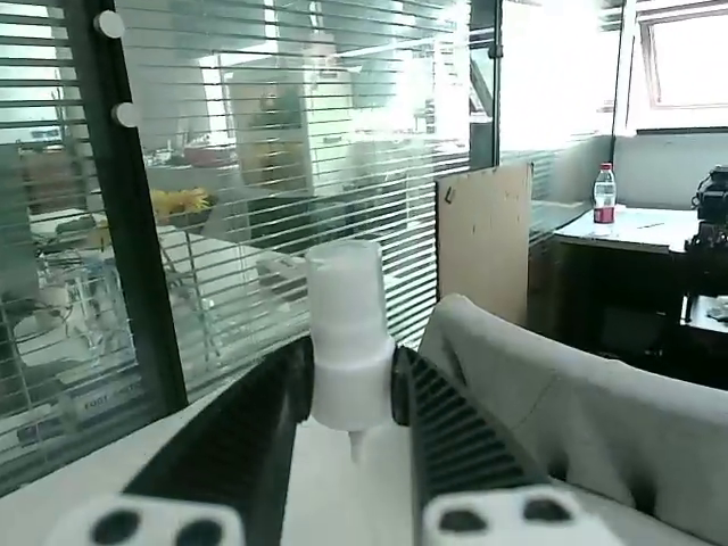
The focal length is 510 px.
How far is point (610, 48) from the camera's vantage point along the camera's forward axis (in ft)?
5.18

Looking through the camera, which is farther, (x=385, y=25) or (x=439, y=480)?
(x=385, y=25)

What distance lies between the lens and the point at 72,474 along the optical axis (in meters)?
0.62

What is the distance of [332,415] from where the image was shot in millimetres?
133

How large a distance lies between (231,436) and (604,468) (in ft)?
1.86

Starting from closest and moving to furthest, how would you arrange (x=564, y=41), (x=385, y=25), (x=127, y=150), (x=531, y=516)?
(x=531, y=516), (x=127, y=150), (x=385, y=25), (x=564, y=41)

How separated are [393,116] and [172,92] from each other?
1.448ft

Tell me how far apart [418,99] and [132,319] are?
2.102 feet

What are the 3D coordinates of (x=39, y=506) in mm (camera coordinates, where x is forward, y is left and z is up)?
(573, 377, -262)

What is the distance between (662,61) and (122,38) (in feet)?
5.56

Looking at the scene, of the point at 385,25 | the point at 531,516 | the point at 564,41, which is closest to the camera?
the point at 531,516

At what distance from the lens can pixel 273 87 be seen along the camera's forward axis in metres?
0.72

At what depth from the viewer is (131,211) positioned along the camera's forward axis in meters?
0.64

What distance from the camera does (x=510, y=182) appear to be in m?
1.27

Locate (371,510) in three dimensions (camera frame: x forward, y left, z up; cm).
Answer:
(55.1, 0.4, -25.4)

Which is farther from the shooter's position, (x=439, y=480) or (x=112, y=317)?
(x=112, y=317)

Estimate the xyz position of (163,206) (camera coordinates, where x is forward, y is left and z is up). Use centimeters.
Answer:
(69.1, 28.4, 9.0)

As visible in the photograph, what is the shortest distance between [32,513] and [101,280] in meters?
0.27

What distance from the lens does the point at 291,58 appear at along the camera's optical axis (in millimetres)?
732

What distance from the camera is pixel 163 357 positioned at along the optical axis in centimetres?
72.3

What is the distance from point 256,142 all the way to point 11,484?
53.0 cm

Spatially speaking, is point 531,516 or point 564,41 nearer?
point 531,516

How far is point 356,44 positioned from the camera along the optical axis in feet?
2.74
